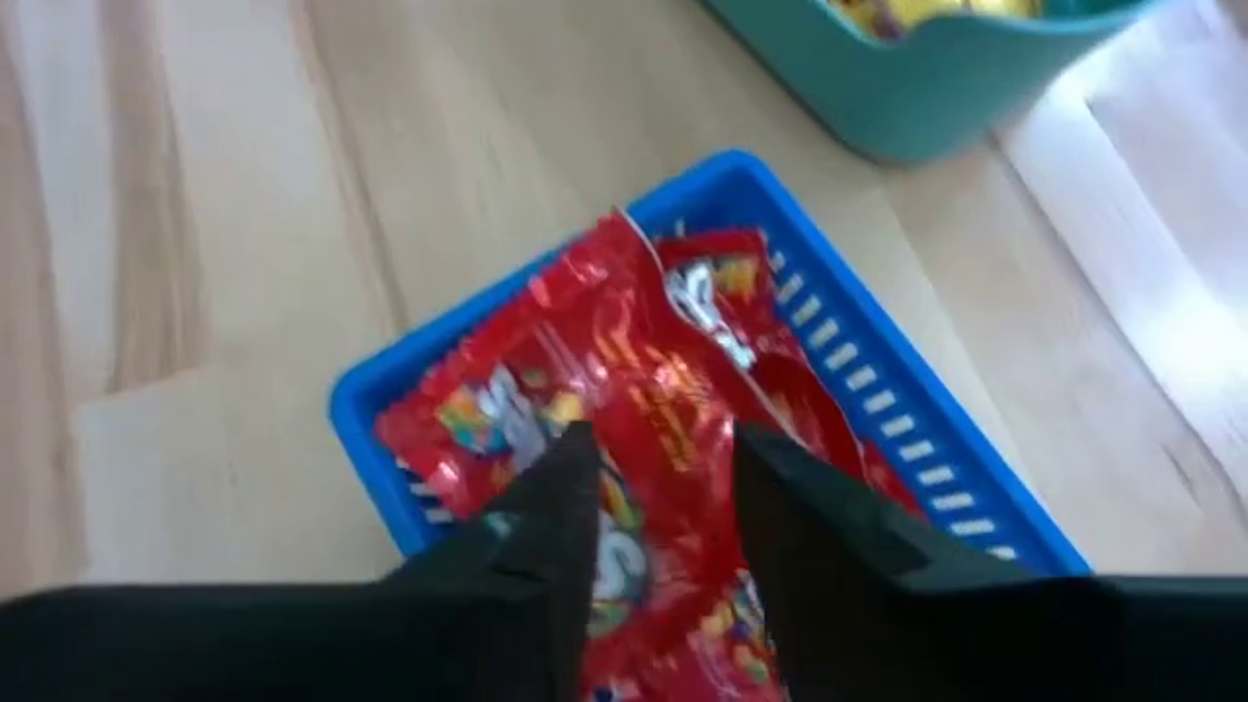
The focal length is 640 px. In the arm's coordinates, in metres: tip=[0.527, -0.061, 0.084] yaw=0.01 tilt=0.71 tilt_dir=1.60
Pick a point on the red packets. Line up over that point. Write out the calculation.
Red packets: at (663, 422)
Where the gripper would land: (675, 467)
Gap right in the picture ≈ -0.002 m
Gap up in the picture ≈ 0.009 m
Picture right, in the arm's axes = (cos(yaw), sin(yaw)) = (cos(0.01), sin(0.01)) = (1.000, 0.010)
Picture up, in the arm's axes = (-sin(yaw), cos(yaw)) = (-0.010, 1.000)
Move = gap right × picture right + gap up × picture up = -0.002 × (1.000, 0.010) + 0.009 × (-0.010, 1.000) = (-0.002, 0.009) m
Goal = tip + move = (0.527, -0.061) + (-0.002, 0.009) = (0.525, -0.052) m
Distance to move = √((-0.002)² + 0.009²) = 0.009 m
Lined up to begin with (within 0.02 m)? 0.009 < 0.02, so yes
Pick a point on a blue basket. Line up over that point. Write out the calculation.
Blue basket: at (927, 459)
Where the gripper would land: (675, 467)
Gap right in the picture ≈ 0.060 m
Gap up in the picture ≈ 0.005 m
Picture right, in the arm's axes = (cos(yaw), sin(yaw)) = (cos(0.01), sin(0.01)) = (1.000, 0.010)
Picture up, in the arm's axes = (-sin(yaw), cos(yaw)) = (-0.010, 1.000)
Move = gap right × picture right + gap up × picture up = 0.060 × (1.000, 0.010) + 0.005 × (-0.010, 1.000) = (0.060, 0.006) m
Goal = tip + move = (0.527, -0.061) + (0.060, 0.006) = (0.587, -0.055) m
Distance to move = √(0.060² + 0.006²) = 0.060 m
Lined up to begin with (within 0.02 m)? 0.060 ≥ 0.02, so no
